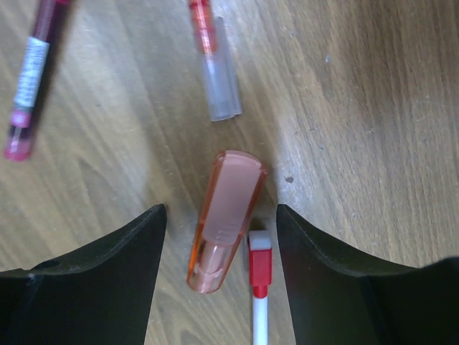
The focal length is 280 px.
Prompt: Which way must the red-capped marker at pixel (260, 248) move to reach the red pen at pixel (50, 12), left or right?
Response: left

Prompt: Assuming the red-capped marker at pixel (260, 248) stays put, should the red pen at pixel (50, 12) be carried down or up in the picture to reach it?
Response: down

